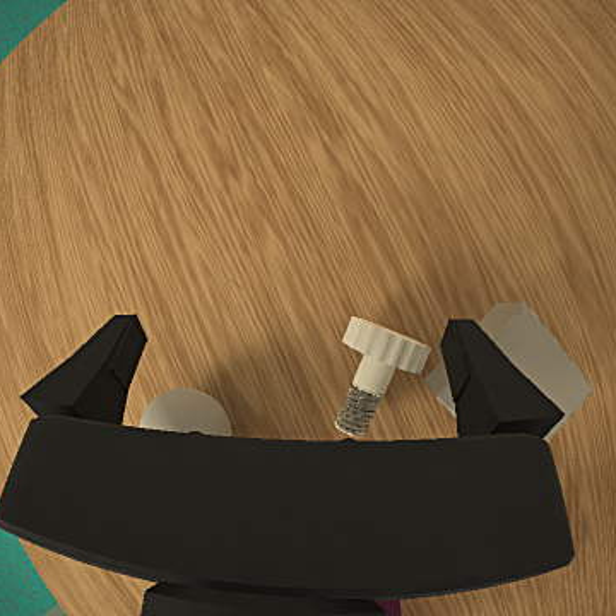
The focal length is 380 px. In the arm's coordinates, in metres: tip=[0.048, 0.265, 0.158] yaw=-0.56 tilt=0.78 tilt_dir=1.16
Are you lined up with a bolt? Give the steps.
Bolt: at (375, 372)
Going straight down, the gripper lands at: (316, 322)
Gap right in the picture ≈ 0.030 m
Gap up in the picture ≈ -0.020 m
Picture right, in the arm's axes = (cos(yaw), sin(yaw)) = (cos(-0.56), sin(-0.56)) = (0.847, -0.531)
Picture up, in the arm's axes = (-sin(yaw), cos(yaw)) = (0.531, 0.847)
Move = gap right × picture right + gap up × picture up = 0.030 × (0.847, -0.531) + (-0.020) × (0.531, 0.847) = (0.015, -0.033) m
Target = tip + move = (0.048, 0.265) + (0.015, -0.033) = (0.063, 0.232) m
Distance to move = √(0.015² + (-0.033)²) = 0.036 m
Lined up (within 0.02 m)? 0.036 ≥ 0.02, so no
